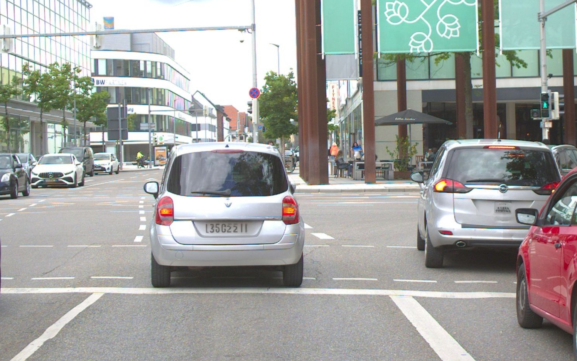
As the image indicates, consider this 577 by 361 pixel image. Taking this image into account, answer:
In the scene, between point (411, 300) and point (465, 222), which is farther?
point (465, 222)

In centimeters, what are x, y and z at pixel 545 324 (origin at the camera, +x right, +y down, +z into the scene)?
(216, 121, 1114)

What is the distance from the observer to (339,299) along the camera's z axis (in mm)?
13653

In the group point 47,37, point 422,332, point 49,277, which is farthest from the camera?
point 47,37

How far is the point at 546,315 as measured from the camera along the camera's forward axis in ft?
35.2

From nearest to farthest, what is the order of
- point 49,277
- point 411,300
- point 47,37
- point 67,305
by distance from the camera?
point 67,305
point 411,300
point 49,277
point 47,37

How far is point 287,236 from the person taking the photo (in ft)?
44.4

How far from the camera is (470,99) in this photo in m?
62.5

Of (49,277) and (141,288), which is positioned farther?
(49,277)

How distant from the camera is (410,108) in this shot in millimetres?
64503

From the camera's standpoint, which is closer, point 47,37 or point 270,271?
point 270,271

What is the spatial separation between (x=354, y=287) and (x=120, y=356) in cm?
515

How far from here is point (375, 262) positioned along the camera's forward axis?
1785cm

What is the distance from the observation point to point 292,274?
1411 cm

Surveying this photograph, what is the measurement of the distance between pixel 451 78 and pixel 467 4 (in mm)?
17250

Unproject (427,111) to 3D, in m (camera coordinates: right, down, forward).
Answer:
(6.82, -3.33, 64.43)

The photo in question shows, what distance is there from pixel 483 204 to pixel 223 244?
13.7 ft

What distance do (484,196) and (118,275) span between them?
14.9 feet

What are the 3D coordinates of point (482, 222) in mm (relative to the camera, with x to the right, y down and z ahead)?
(2378, 518, 16203)

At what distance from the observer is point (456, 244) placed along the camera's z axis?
16.3 m

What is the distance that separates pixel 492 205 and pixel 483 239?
1.47ft

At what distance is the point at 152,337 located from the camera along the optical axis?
10.8 metres

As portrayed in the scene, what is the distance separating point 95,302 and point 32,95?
66.7 meters
